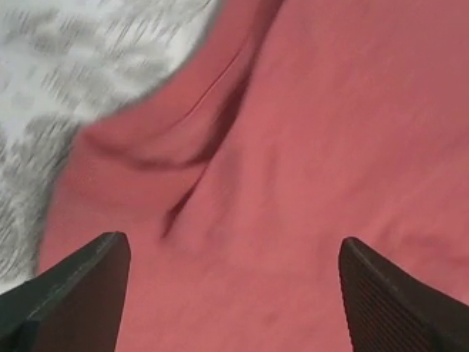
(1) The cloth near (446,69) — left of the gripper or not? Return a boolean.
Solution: false
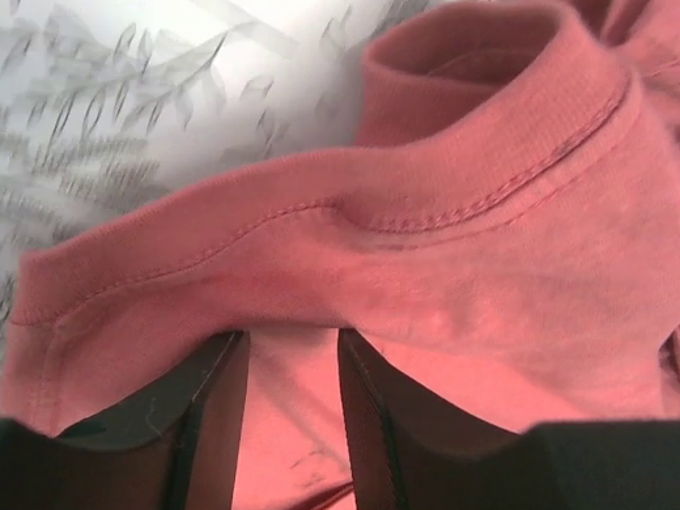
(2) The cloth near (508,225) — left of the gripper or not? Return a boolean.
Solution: false
